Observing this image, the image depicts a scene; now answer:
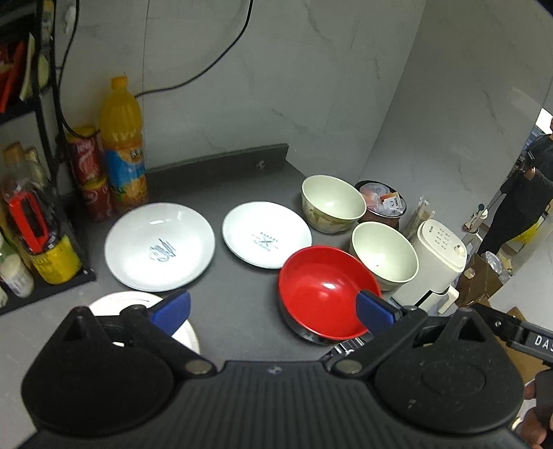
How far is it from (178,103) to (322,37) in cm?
41.5

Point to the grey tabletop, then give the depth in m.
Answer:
(235, 318), 0.385 m

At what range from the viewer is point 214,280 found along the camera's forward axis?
42.5 cm

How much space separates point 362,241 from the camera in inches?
19.98

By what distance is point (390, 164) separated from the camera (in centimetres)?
103.9

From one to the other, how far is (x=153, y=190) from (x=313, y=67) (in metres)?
0.524

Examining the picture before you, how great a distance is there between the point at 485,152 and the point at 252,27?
872 mm

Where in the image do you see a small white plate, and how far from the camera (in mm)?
[266, 238], 511 mm

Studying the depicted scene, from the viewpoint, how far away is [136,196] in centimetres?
45.4

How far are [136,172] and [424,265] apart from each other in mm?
759

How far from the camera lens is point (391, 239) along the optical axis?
1.662 ft

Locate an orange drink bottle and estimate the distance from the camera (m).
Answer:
(122,145), 0.369 m

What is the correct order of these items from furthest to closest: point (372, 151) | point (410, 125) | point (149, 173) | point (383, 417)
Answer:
point (372, 151) → point (410, 125) → point (149, 173) → point (383, 417)

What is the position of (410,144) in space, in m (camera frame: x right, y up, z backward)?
(0.571, 0.361, -0.928)

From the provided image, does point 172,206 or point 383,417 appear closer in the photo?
point 383,417

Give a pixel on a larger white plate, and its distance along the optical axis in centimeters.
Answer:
[159, 246], 44.3 centimeters

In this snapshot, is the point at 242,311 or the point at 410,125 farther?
the point at 410,125

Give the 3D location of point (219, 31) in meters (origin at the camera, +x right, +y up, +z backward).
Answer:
(-0.110, 0.400, -0.393)

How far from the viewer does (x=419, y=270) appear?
0.665 m

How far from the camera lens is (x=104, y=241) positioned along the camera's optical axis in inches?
16.66

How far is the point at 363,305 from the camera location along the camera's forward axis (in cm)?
12.5
